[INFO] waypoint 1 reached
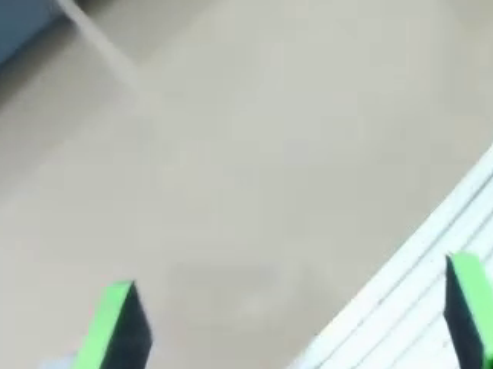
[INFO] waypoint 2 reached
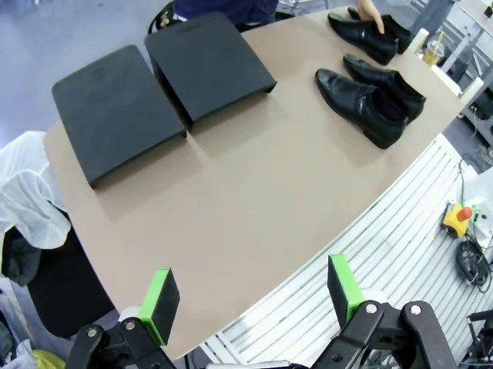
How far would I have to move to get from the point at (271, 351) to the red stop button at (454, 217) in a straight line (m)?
0.640
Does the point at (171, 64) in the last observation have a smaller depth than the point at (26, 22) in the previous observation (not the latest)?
no
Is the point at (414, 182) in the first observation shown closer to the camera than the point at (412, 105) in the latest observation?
yes
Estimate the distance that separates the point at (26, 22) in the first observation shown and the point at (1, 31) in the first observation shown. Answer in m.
0.024
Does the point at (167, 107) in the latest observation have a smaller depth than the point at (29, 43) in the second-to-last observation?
no
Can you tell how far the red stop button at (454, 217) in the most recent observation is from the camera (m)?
0.672
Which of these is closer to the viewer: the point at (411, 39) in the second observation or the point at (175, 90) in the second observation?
point at (175, 90) in the second observation
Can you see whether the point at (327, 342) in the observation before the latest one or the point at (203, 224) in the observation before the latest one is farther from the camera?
point at (327, 342) in the observation before the latest one
